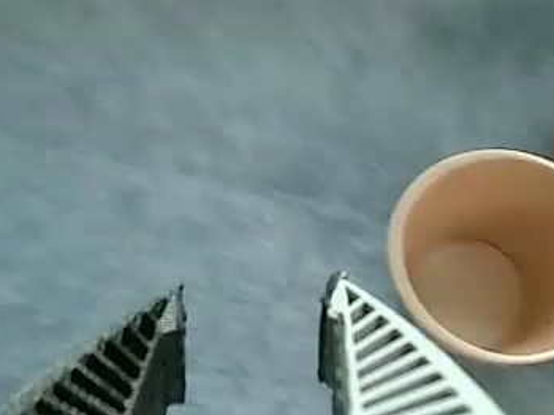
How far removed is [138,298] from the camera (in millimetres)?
327

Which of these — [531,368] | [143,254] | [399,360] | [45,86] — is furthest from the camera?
[45,86]

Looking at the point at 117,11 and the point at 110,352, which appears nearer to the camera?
the point at 110,352

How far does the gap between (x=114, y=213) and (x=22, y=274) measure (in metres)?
0.053

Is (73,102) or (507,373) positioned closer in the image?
(507,373)

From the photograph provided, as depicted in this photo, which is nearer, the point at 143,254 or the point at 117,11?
the point at 143,254

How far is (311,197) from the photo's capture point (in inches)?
13.08

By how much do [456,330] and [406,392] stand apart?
22.0 centimetres

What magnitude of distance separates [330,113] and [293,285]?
8.4cm

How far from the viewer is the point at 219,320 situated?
32.1 cm

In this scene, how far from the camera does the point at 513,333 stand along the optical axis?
0.303m

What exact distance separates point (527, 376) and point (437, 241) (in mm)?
65

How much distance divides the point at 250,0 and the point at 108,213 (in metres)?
0.129

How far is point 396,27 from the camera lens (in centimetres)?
35.0

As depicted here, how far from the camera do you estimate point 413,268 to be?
0.315 meters

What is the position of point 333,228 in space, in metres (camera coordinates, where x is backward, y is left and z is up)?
(-0.327, -0.025, -0.010)

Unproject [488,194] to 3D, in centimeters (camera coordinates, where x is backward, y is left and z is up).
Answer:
(-27.9, -8.0, 0.5)

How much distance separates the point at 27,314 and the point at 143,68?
0.133 m

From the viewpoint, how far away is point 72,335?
32.6 cm

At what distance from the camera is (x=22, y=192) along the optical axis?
0.346 m

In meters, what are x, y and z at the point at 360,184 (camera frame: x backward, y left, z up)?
(-0.332, -0.038, 0.011)

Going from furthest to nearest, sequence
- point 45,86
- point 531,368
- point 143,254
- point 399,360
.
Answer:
point 45,86 → point 143,254 → point 531,368 → point 399,360

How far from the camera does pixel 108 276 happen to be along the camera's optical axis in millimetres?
331
